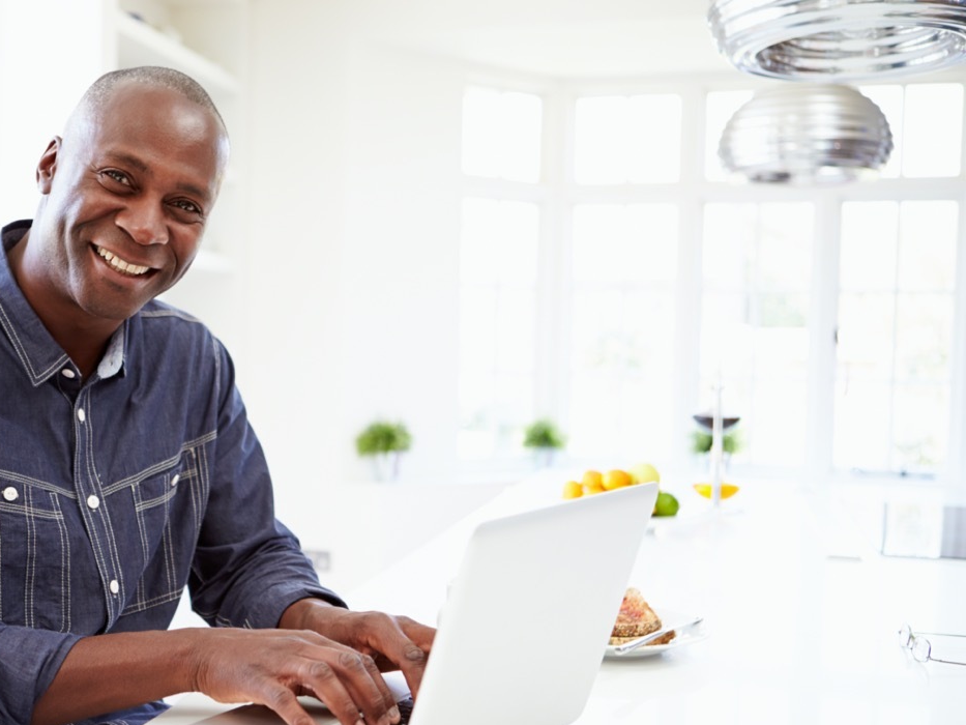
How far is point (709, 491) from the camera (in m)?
3.033
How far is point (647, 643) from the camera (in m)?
1.515
